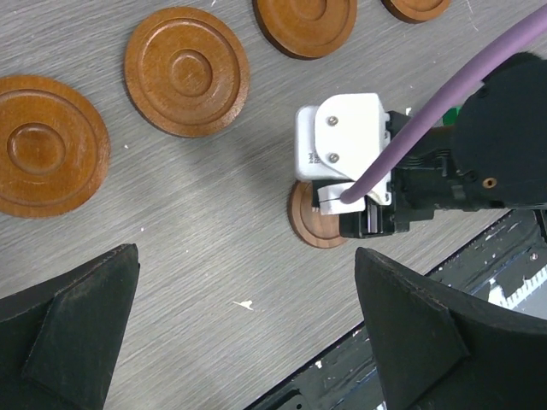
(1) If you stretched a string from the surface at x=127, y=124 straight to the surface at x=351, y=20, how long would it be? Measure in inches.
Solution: 9.6 in
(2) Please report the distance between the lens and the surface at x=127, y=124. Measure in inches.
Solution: 12.1 in
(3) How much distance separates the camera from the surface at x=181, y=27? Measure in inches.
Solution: 12.1 in
